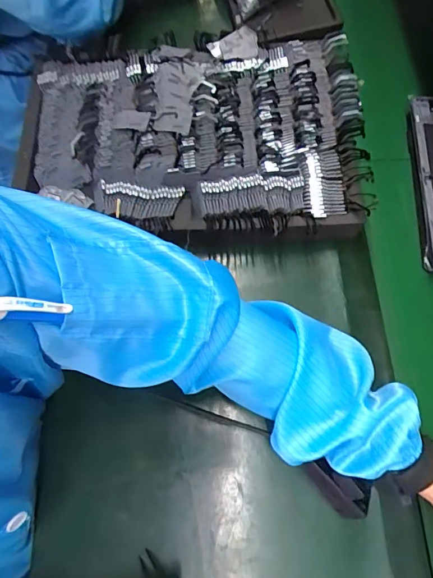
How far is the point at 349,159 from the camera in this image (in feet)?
1.612

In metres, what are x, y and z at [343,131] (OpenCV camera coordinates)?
(0.160, -0.198, 0.507)

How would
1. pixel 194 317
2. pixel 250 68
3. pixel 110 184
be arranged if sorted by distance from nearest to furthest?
1. pixel 194 317
2. pixel 110 184
3. pixel 250 68

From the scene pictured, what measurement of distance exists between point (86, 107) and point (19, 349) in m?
0.395

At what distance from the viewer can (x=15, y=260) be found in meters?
0.226

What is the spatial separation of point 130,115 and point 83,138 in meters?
0.067

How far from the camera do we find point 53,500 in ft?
1.391

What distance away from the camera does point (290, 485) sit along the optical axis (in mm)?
415

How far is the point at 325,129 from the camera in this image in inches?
20.13

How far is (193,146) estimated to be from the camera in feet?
1.651

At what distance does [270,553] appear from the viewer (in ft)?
1.300

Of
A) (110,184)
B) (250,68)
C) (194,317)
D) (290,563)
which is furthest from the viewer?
(250,68)

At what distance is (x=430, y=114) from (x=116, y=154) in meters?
0.429

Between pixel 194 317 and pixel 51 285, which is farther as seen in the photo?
pixel 194 317

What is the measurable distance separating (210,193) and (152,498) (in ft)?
1.128

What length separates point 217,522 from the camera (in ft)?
1.339

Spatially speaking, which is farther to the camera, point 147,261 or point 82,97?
point 82,97

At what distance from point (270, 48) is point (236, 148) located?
171 millimetres

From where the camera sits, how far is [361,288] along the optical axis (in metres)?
0.497

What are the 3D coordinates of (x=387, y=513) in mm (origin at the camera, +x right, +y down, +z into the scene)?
(171, 225, 404)

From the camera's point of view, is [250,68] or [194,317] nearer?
[194,317]

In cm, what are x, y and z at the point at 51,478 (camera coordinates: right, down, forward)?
(-17.4, 20.0, 42.5)

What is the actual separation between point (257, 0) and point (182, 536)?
72.0 centimetres
